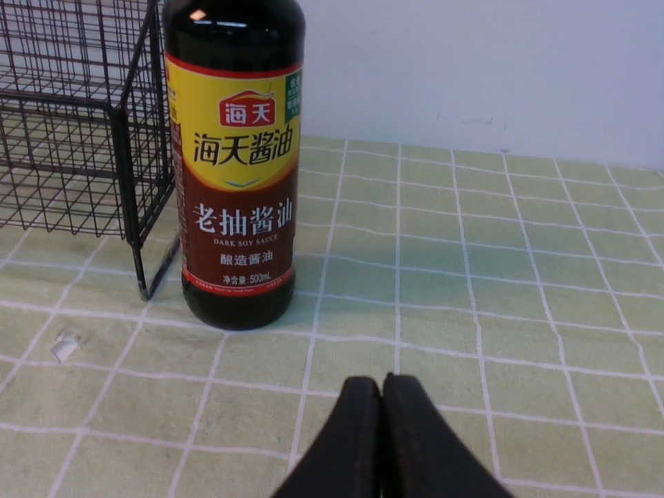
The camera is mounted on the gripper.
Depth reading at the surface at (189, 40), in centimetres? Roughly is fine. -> 25
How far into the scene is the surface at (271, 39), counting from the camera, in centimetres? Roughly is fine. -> 26
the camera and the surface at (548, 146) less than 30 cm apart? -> No.
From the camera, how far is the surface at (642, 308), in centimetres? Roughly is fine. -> 40
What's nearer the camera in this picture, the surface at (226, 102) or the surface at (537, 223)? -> surface at (226, 102)
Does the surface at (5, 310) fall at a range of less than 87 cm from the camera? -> Yes.
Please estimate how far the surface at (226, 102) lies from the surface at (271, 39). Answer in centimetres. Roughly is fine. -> 3
